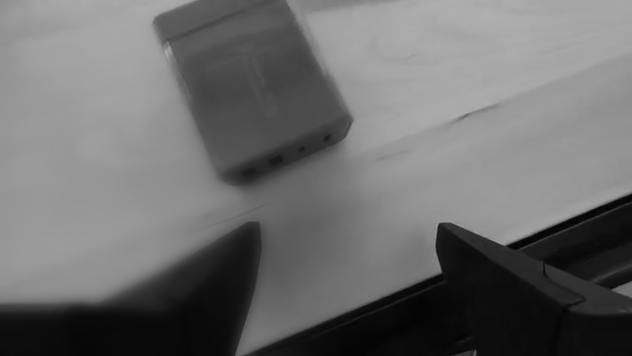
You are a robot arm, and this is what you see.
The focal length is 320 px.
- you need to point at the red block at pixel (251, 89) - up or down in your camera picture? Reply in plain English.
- Move the hand up.
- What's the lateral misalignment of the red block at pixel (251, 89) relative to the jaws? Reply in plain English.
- Best guess: 3.1 cm to the left.
